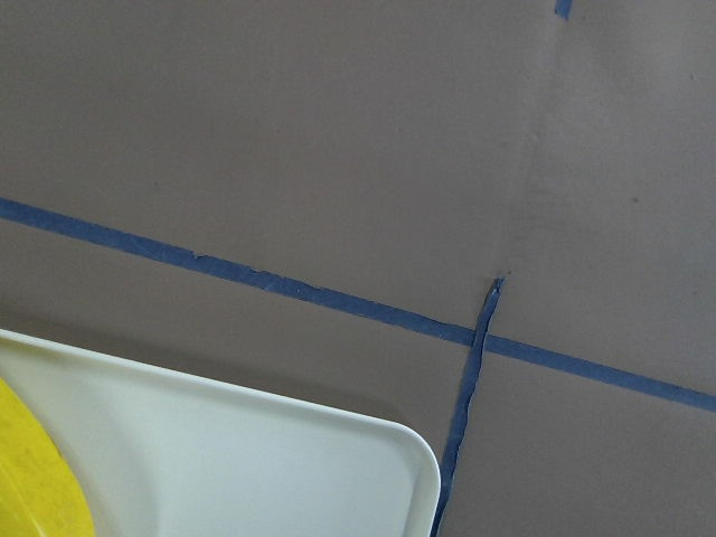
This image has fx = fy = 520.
Estimate the camera's range to the spot at (531, 477).
a) 0.469 metres b) 0.306 metres
Answer:
b) 0.306 metres
what depth is the spot at (618, 129) at
a) 0.324 metres b) 0.195 metres
Answer:
a) 0.324 metres
Depth reading at the spot at (549, 465)?
a) 0.162 metres b) 0.085 metres c) 0.309 metres d) 0.045 metres
Answer:
c) 0.309 metres
What is the depth value of the spot at (189, 39)?
a) 0.487 metres b) 0.161 metres c) 0.280 metres
Answer:
c) 0.280 metres
